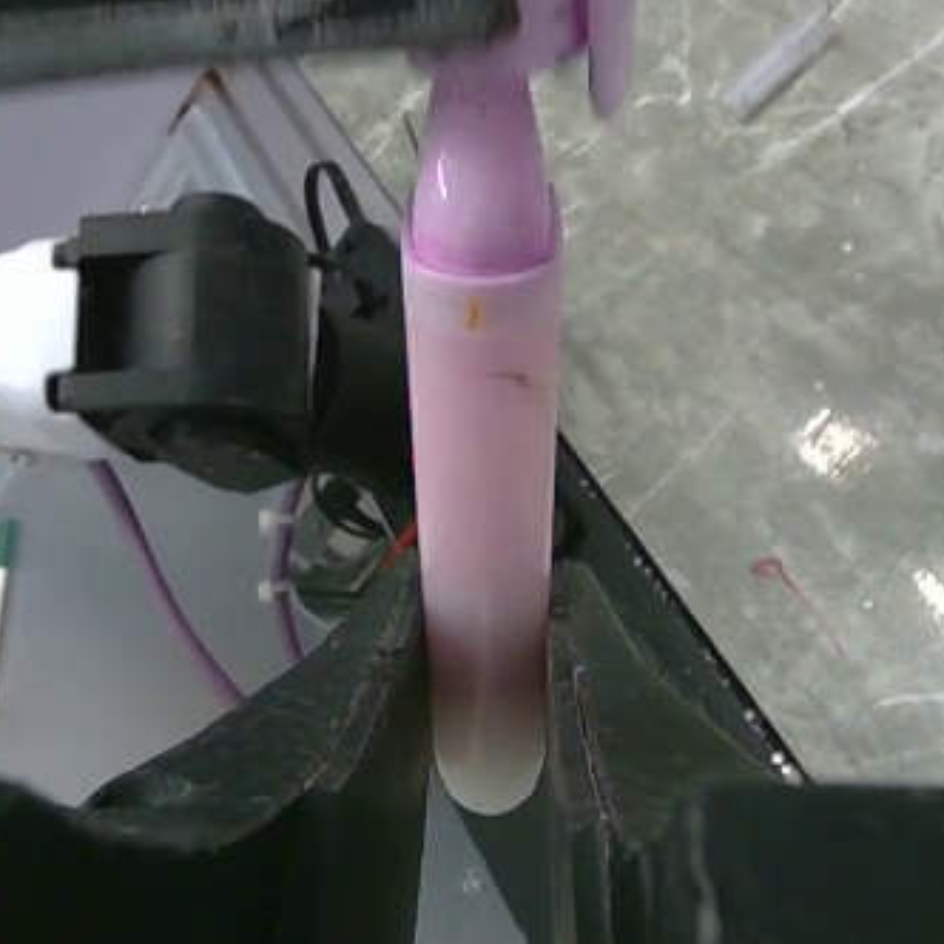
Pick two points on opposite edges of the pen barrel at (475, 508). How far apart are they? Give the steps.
Actual size ≈ 1.4 cm
Endpoints: (419, 508), (553, 508)
Size in the image = 553 - 419 = 134 px
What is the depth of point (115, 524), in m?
0.621
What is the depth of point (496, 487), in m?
0.109
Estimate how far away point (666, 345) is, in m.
0.390
